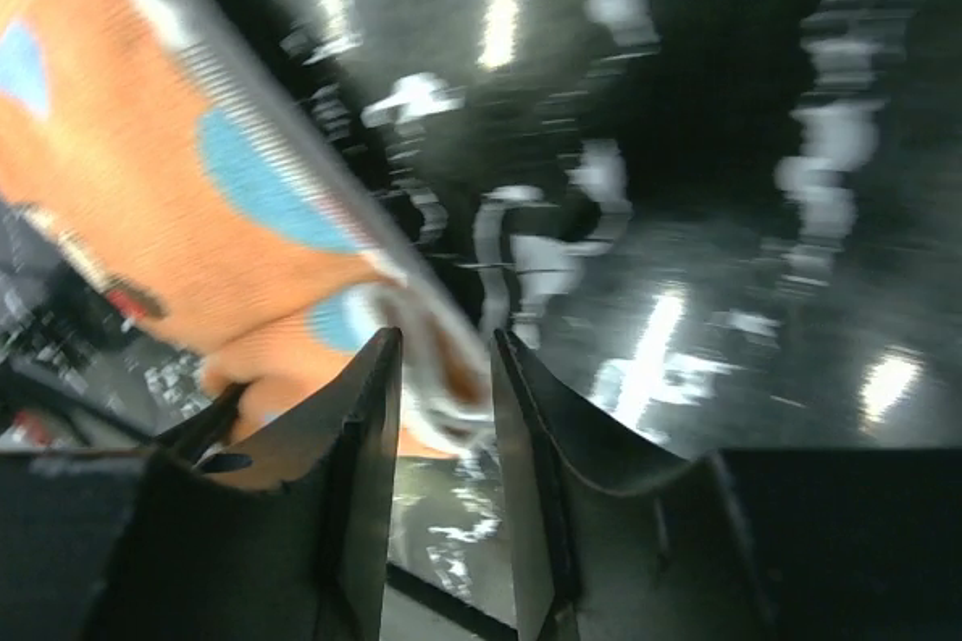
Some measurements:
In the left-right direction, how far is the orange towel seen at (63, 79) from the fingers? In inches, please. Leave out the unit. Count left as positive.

3.9

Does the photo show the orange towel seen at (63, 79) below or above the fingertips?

above

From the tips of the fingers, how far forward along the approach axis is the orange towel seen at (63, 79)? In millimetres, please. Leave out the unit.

58

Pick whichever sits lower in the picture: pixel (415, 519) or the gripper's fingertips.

pixel (415, 519)

